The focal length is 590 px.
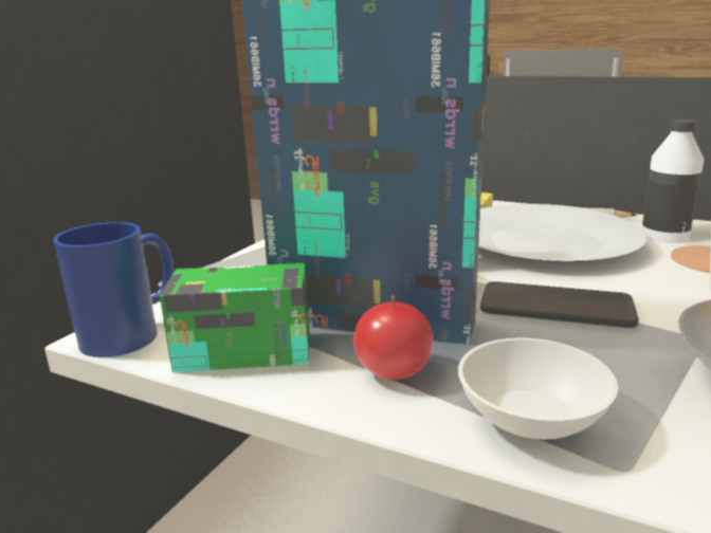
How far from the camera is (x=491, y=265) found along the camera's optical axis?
2.432 feet

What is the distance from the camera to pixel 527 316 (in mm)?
598

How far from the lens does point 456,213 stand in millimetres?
509

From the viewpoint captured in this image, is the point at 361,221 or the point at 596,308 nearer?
the point at 361,221

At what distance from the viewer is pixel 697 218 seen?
0.954 meters

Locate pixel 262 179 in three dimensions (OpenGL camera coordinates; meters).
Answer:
(-0.086, 0.082, -0.553)

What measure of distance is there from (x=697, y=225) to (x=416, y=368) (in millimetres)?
626

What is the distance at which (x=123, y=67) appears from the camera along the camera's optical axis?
96.8 centimetres

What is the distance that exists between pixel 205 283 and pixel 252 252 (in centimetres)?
30.4

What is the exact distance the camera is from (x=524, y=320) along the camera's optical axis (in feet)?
1.946

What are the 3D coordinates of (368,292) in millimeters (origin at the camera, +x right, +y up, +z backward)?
(13, -25, -562)

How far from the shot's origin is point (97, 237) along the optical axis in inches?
22.95

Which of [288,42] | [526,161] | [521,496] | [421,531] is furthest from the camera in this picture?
[421,531]

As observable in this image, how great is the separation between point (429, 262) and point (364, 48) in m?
0.193

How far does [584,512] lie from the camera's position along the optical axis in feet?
1.183

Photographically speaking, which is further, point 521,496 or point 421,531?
point 421,531

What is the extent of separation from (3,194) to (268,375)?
1.799 feet
